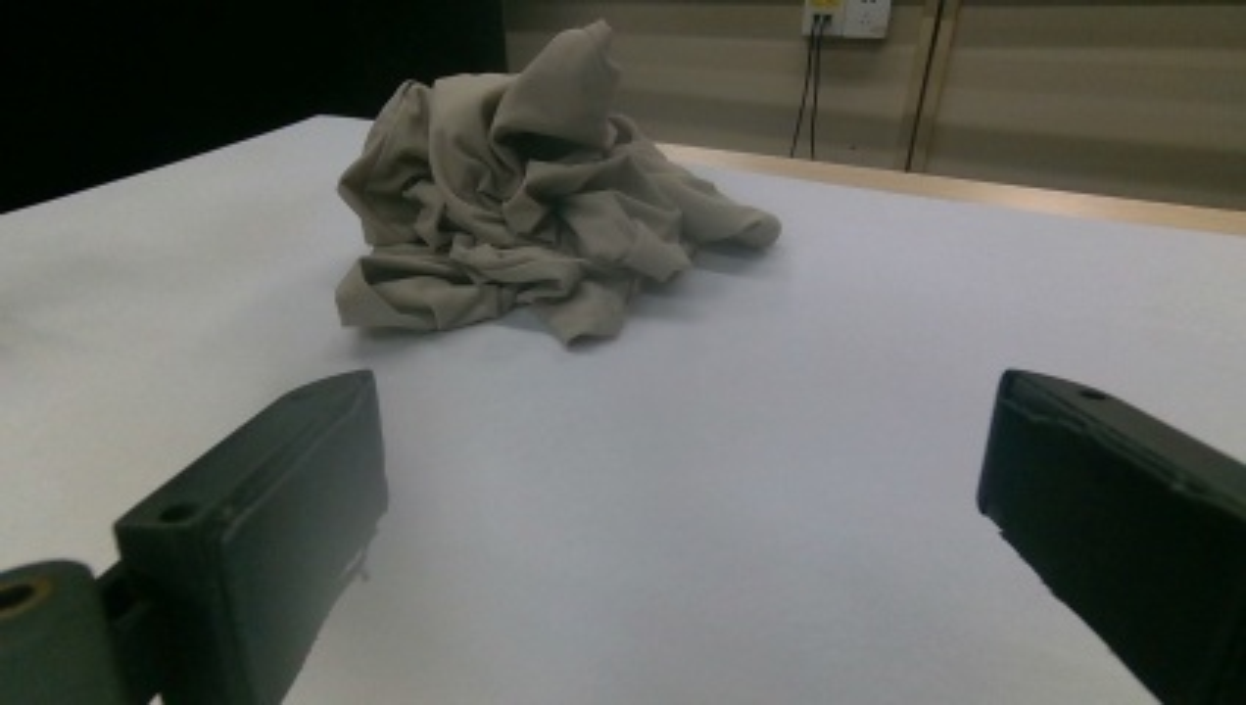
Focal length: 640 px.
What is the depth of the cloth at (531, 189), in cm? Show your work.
True size: about 13.0 cm
Edge pixels: (494, 76), (581, 338)
Size in pixels = sqrt((581 - 494)^2 + (338 - 76)^2) = 276 px
Depth = focal length * true size / size in pixels = 640 * 13.0 / 276 = 30.1 cm
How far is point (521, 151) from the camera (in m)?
0.305
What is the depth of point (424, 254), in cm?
31.7
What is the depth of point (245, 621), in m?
0.061
